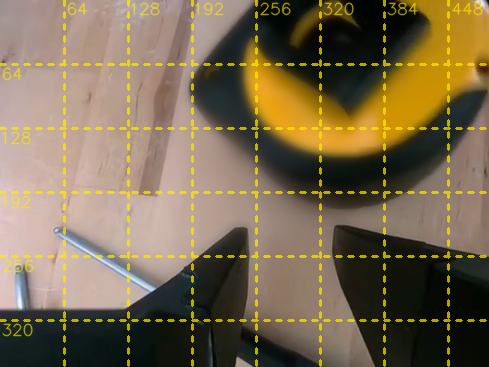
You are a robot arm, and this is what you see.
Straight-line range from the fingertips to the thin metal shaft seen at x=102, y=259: 91 mm.
